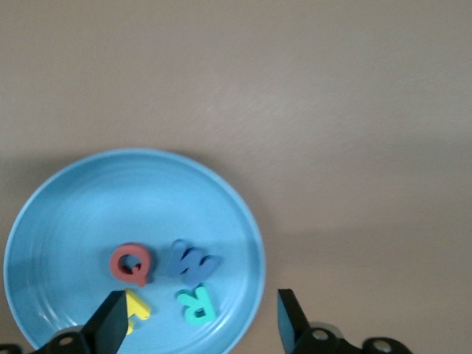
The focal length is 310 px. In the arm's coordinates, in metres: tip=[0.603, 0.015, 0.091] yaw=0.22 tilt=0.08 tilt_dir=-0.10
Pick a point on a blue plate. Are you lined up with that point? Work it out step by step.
Blue plate: pixel (153, 198)
Spot straight below the gripper: (200, 243)
Gap right in the image ≈ -0.037 m
Gap up in the image ≈ 0.039 m
Image right, in the arm's axes = (cos(yaw), sin(yaw)) = (cos(0.22), sin(0.22)) = (0.976, 0.218)
Image up, in the arm's axes = (-sin(yaw), cos(yaw)) = (-0.218, 0.976)
Move = gap right * image right + gap up * image up = -0.037 * (0.976, 0.218) + 0.039 * (-0.218, 0.976) = (-0.045, 0.030) m
Goal = tip + move = (0.603, 0.015) + (-0.045, 0.030) = (0.558, 0.045) m
Length of the move = sqrt((-0.045)^2 + 0.030^2) = 0.054 m
Lined up (within 0.02 m)? 0.054 >= 0.02, so no
